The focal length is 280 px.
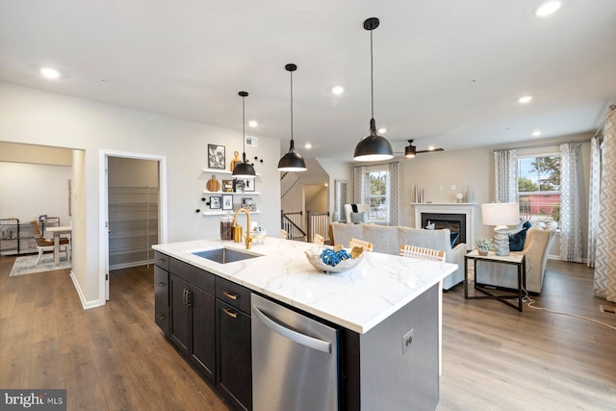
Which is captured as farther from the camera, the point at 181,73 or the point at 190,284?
the point at 181,73

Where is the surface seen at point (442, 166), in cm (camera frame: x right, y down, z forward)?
(367, -108, 761)

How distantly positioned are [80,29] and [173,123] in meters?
2.19

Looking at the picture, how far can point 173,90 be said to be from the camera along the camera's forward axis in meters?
3.31

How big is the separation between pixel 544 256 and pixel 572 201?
297cm

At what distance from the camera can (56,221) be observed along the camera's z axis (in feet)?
23.7

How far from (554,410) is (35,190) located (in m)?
10.1

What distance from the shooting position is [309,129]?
5.17 metres

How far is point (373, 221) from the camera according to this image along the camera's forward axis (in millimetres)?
9000

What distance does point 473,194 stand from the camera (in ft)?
23.0

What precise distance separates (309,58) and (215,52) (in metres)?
0.85

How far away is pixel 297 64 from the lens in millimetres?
2711

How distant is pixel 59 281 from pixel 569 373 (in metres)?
6.62

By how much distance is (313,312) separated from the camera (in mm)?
1178

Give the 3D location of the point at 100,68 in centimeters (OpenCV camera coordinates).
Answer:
(-206, -136, 277)

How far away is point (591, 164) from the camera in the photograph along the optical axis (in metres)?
4.96

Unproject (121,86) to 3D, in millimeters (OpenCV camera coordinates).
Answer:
(-2114, -1355, 3162)

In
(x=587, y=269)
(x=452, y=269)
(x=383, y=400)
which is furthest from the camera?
(x=587, y=269)

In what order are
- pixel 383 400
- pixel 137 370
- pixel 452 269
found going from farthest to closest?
pixel 137 370, pixel 452 269, pixel 383 400

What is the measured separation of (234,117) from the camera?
4.34 metres

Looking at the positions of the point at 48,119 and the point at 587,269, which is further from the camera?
the point at 587,269

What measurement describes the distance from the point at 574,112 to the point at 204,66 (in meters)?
5.25

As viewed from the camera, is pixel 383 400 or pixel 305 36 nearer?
pixel 383 400
